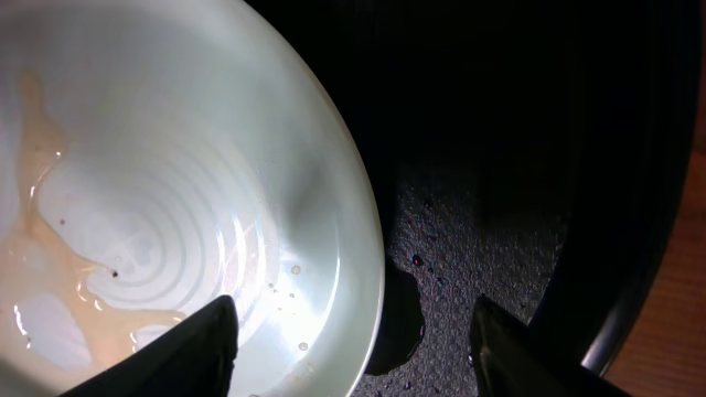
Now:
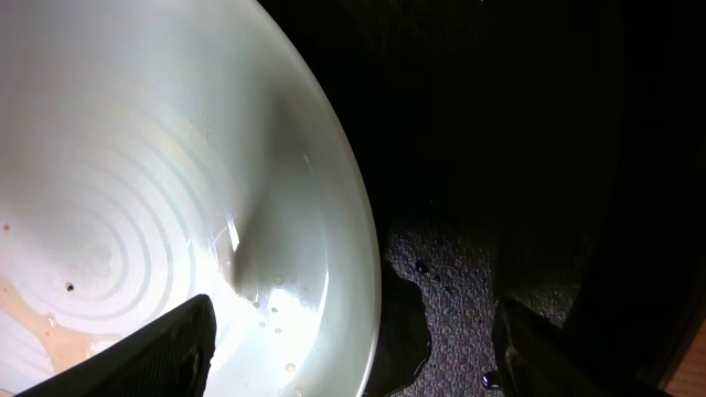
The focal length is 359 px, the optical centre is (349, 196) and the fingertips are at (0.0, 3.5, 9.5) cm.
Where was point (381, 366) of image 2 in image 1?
[380, 349]
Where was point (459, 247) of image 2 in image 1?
[449, 245]
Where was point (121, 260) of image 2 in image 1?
[161, 252]
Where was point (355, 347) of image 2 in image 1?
[359, 338]
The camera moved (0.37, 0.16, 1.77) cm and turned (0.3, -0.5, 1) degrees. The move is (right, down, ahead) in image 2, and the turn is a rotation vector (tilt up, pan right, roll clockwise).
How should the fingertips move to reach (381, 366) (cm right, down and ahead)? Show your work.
Match in image 1: (380, 349)
Lens distortion: small, but the parallax is too slight for a reliable depth
Estimated depth ≈ 10.8 cm
Right of the camera = (x - centre x) · depth / focal length = (381 - 349) · 10.8 / 359 = 1.0 cm
Down from the camera = (y - centre y) · depth / focal length = (366 - 196) · 10.8 / 359 = 5.1 cm
From the fingertips = (right, down, depth) - fingertips = (1.0, 5.1, 10.8) - (0.0, 3.5, 9.5) = (1.0, 1.6, 1.3) cm
Between the fingers? no
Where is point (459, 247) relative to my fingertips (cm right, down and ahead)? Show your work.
Match in image 1: (449, 245)
Lens distortion: small
Without the rotation = (449, 245) rotated by (-0.3, 0.5, -1) degrees = (453, 245)
Shift in x = 453 - 459 = -6 px, too small to triangulate
Estimated depth ≈ 9.4 cm
Right of the camera = (x - centre x) · depth / focal length = (459 - 349) · 9.4 / 359 = 2.9 cm
Down from the camera = (y - centre y) · depth / focal length = (247 - 196) · 9.4 / 359 = 1.3 cm
From the fingertips = (right, down, depth) - fingertips = (2.9, 1.3, 9.4) - (0.0, 3.5, 9.5) = (2.9, -2.2, -0.1) cm
Between the fingers? no
